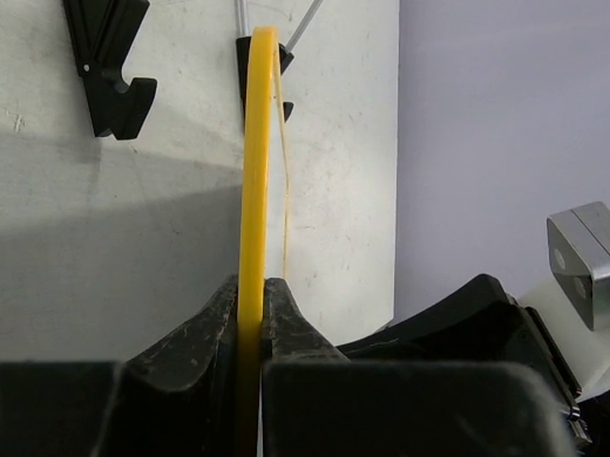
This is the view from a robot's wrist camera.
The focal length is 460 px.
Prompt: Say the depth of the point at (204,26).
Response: 298 millimeters

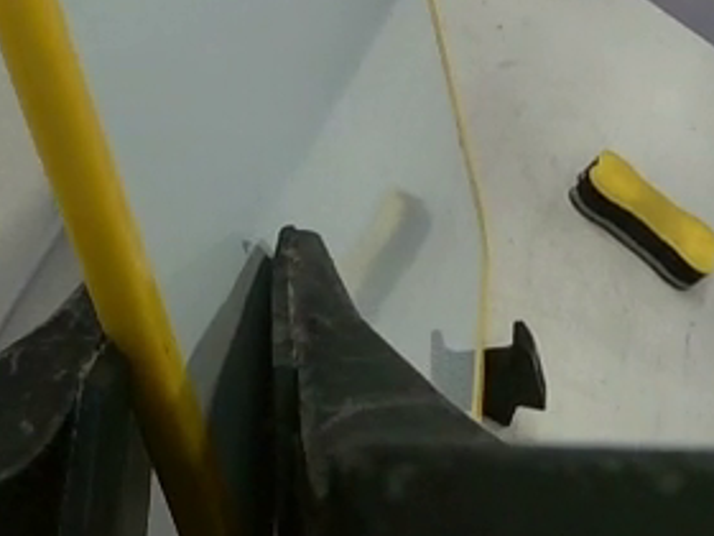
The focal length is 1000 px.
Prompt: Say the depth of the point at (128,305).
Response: 96 millimeters

